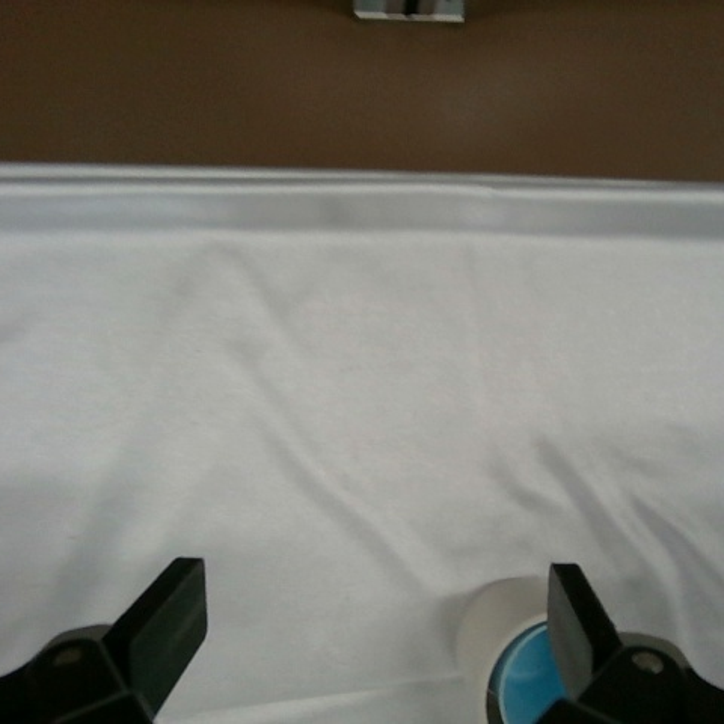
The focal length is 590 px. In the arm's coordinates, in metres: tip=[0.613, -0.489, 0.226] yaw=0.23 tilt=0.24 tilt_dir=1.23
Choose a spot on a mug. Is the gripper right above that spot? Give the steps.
Mug: at (493, 631)
Where the gripper would land: (356, 500)
Error right in the image ≈ 0.076 m
Error up in the image ≈ -0.070 m
Image right, in the arm's axes = (cos(yaw), sin(yaw)) = (cos(0.23), sin(0.23)) = (0.974, 0.228)
Image up, in the arm's axes = (-sin(yaw), cos(yaw)) = (-0.228, 0.974)
Move = error right × image right + error up × image up = 0.076 × (0.974, 0.228) + (-0.070) × (-0.228, 0.974) = (0.090, -0.051) m
Goal = tip + move = (0.613, -0.489) + (0.090, -0.051) = (0.703, -0.540) m
Distance to move = √(0.090² + (-0.051)²) = 0.103 m
Lined up (within 0.02 m)? 0.103 ≥ 0.02, so no
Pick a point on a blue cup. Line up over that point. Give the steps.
Blue cup: at (524, 681)
Where the gripper would land: (356, 500)
Error right in the image ≈ 0.084 m
Error up in the image ≈ -0.087 m
Image right, in the arm's axes = (cos(yaw), sin(yaw)) = (cos(0.23), sin(0.23)) = (0.974, 0.228)
Image up, in the arm's axes = (-sin(yaw), cos(yaw)) = (-0.228, 0.974)
Move = error right × image right + error up × image up = 0.084 × (0.974, 0.228) + (-0.087) × (-0.228, 0.974) = (0.102, -0.066) m
Goal = tip + move = (0.613, -0.489) + (0.102, -0.066) = (0.715, -0.555) m
Distance to move = √(0.102² + (-0.066)²) = 0.121 m
Lined up already (within 0.02 m)? 0.121 ≥ 0.02, so no
